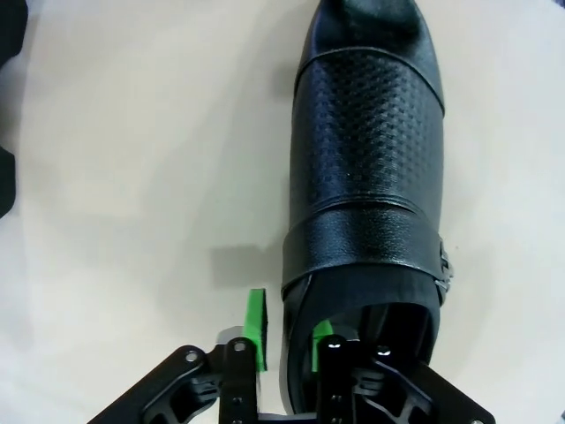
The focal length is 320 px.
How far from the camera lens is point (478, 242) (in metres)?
0.202

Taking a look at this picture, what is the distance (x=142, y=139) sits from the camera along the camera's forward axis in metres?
0.181

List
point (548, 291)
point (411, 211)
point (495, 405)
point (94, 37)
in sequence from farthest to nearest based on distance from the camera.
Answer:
point (495, 405) > point (548, 291) > point (94, 37) > point (411, 211)

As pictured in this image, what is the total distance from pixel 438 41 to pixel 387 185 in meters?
0.122

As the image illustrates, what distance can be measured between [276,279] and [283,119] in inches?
3.92

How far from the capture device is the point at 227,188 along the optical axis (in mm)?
190

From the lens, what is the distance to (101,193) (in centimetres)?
18.9

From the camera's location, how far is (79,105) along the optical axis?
0.173 m

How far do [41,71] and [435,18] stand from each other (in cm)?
27.2

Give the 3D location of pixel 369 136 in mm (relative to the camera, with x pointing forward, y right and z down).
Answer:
(129, 36, -35)

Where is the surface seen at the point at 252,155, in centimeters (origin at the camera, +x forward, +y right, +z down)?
(18.5, -1.8, -3.7)

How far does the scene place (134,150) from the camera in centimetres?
18.2

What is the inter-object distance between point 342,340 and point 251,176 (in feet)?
0.365

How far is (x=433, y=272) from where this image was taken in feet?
0.385

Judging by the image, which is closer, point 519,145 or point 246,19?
point 246,19

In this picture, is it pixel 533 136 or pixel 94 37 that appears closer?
pixel 94 37

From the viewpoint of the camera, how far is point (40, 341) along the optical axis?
221 millimetres

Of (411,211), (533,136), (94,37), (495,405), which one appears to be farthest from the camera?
(495,405)

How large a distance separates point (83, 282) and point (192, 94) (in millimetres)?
157

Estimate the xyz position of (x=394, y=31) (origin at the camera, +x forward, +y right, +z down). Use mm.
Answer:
(136, 55, -95)

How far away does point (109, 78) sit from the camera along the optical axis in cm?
17.0

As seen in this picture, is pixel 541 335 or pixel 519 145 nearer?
pixel 519 145

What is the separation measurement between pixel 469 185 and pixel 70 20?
296mm
